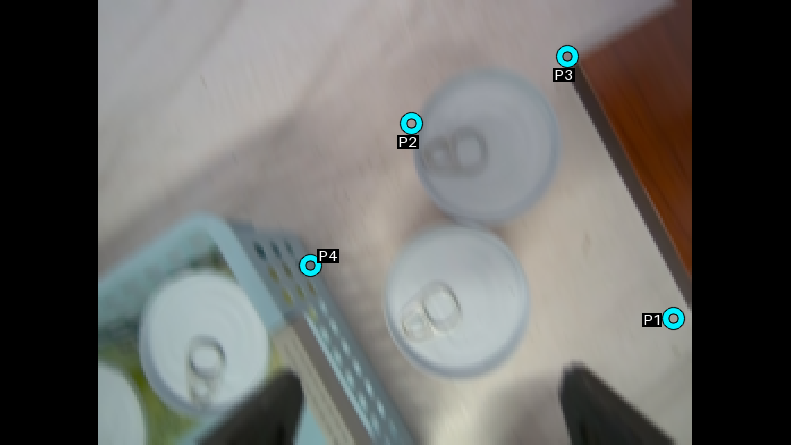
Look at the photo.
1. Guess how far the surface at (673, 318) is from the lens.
17.1 cm.
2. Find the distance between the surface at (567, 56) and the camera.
18.6 cm.
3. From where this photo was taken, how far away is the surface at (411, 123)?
21.0 cm.
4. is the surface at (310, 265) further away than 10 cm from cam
Yes.
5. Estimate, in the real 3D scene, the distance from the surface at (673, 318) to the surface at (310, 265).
25.6 cm.
